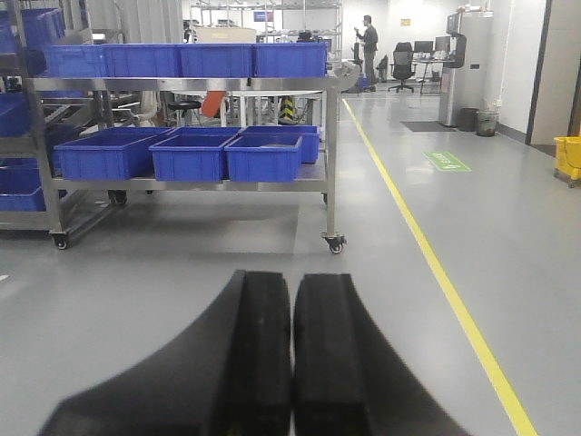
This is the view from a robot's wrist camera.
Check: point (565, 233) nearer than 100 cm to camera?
no
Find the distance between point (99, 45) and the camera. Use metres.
1.989 m
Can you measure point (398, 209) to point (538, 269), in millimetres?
917 mm
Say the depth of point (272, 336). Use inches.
3.5 in
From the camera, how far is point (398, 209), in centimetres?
286.9 cm
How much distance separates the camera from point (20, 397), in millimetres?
1359 mm
